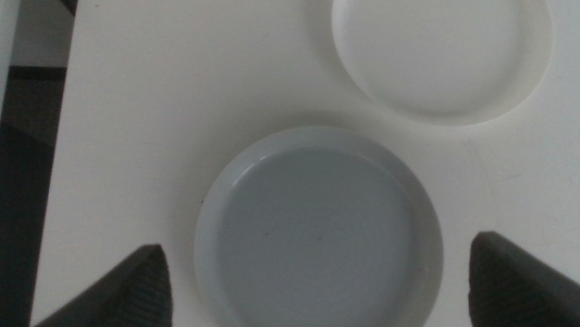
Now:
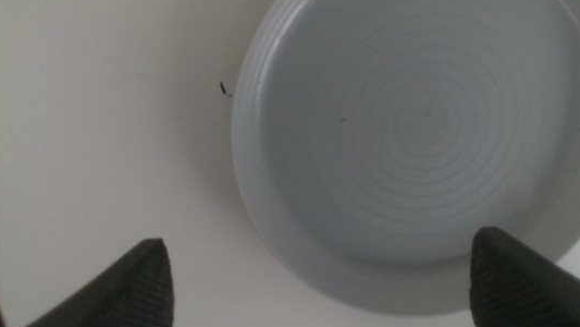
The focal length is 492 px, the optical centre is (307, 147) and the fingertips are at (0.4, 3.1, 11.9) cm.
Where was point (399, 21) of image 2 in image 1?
[305, 184]
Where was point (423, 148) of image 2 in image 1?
[315, 260]
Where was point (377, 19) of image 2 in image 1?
[292, 180]
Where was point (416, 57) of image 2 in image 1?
[313, 204]
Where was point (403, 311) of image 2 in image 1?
out of view
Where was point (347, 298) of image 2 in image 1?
out of view
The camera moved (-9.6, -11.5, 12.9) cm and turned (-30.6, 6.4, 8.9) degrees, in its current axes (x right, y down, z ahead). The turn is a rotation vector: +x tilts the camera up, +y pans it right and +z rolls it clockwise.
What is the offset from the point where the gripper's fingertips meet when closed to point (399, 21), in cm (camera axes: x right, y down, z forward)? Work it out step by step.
Same point in image 1: (305, 184)
Lens distortion: small
Without the rotation = (305, 184) rotated by (30.6, -6.4, -8.9) degrees = (229, -91)
Parallax in x = 229 - 399 = -170 px
Pixels from centre = 229 - 307 = -78 px
Depth = (focal length * move right - pixels from centre * move ahead) / parallax = (492 * (-9.6) - (-78) * 12.9) / (-170) = (-4723.2 - (-1006.2)) / (-170) = -3717 / (-170) = 21.9 cm
Right of the camera = (x - centre x) * depth / focal length = (399 - 307) * 21.9 / 492 = 4.1 cm
Down from the camera = (y - centre y) * depth / focal length = (21 - 147) * 21.9 / 492 = -5.6 cm
Offset = (right, down, depth) - fingertips = (4.1, -5.6, 21.9) - (0.4, 3.1, 11.9) = (3.7, -8.7, 10.0) cm
Between the fingers? no
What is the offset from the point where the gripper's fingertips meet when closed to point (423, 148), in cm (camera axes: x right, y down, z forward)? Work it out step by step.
Same point in image 1: (315, 260)
Lens distortion: small
Without the rotation = (315, 260) rotated by (30.6, -6.4, -8.9) degrees = (255, -7)
Parallax in x = 255 - 423 = -168 px
Pixels from centre = 255 - 307 = -52 px
Depth = (focal length * move right - pixels from centre * move ahead) / parallax = (492 * (-9.6) - (-52) * 12.9) / (-168) = (-4723.2 - (-670.8)) / (-168) = -4052.4 / (-168) = 24.1 cm
Right of the camera = (x - centre x) * depth / focal length = (423 - 307) * 24.1 / 492 = 5.7 cm
Down from the camera = (y - centre y) * depth / focal length = (148 - 147) * 24.1 / 492 = 0.0 cm
Offset = (right, down, depth) - fingertips = (5.7, 0.0, 24.1) - (0.4, 3.1, 11.9) = (5.3, -3.1, 12.2) cm
Between the fingers? no
